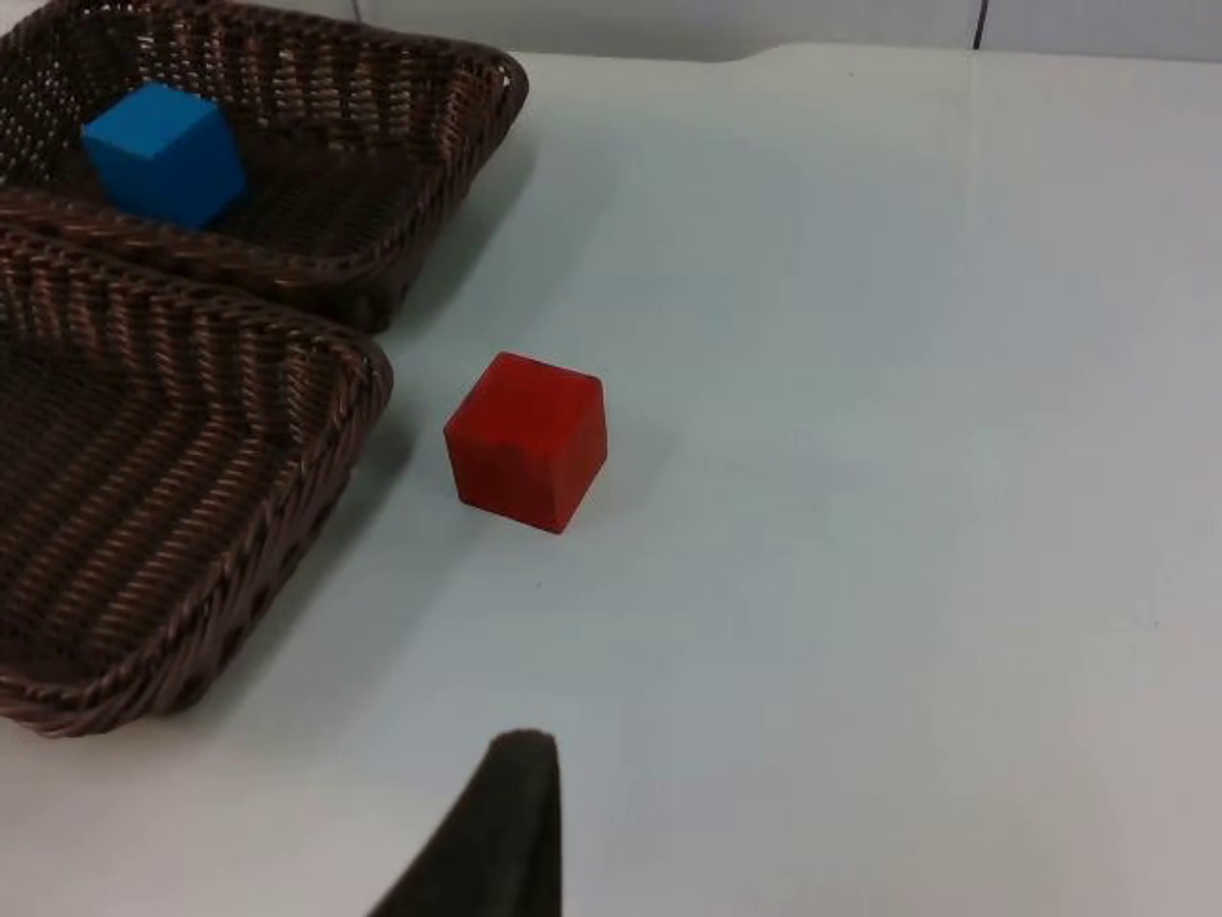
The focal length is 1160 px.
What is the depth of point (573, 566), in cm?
47.8
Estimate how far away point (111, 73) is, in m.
0.672
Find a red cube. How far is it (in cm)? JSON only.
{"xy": [529, 440], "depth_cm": 45.9}
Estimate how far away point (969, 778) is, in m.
0.411
